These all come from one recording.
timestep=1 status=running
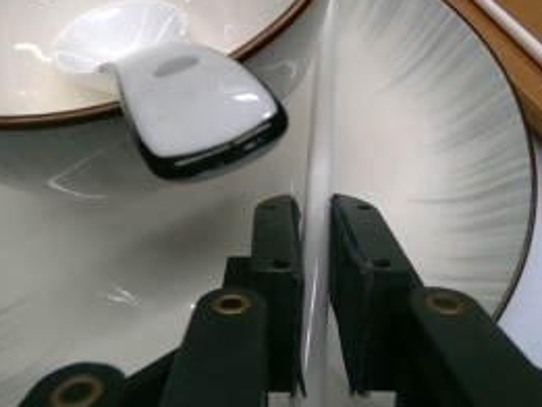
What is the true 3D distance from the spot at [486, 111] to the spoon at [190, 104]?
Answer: 0.109 metres
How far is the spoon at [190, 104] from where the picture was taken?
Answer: 0.054 metres
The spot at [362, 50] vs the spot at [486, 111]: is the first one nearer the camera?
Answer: Nope
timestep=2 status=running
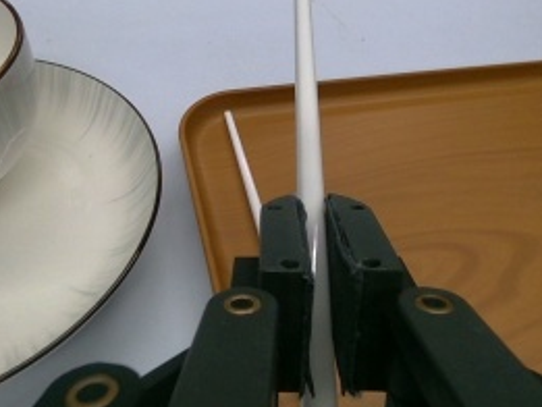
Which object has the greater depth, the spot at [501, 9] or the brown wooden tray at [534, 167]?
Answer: The spot at [501, 9]
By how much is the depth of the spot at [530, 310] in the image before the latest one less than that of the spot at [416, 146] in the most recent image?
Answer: 0.124 metres
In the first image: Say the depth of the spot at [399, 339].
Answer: 0.073 metres
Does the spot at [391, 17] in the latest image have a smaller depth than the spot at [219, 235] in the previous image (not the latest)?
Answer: Nope
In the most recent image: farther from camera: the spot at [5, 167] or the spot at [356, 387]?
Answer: The spot at [5, 167]
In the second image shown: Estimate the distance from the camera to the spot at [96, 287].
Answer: 0.166 metres
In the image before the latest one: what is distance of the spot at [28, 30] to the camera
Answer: 0.130 metres
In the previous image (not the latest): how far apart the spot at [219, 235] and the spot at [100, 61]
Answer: 0.064 metres
